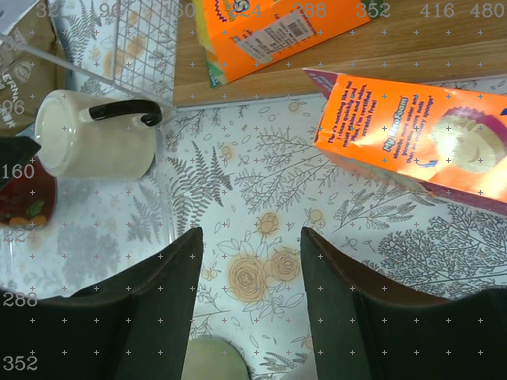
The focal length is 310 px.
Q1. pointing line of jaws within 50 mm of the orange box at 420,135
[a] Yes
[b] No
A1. b

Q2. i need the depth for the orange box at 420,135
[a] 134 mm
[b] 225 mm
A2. a

